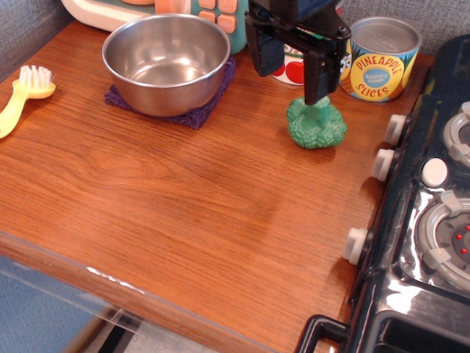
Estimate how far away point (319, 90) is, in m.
0.397
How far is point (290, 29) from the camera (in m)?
0.408
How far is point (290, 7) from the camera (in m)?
0.376
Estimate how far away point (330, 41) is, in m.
0.376
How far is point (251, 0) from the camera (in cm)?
42.5
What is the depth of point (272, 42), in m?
0.438
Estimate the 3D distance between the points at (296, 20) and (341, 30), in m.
0.033
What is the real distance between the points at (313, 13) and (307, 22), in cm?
1.1
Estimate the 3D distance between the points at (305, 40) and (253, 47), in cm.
5.1
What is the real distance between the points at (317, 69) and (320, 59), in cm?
0.9
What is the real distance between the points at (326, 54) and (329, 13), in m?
0.031
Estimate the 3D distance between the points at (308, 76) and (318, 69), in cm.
1.3
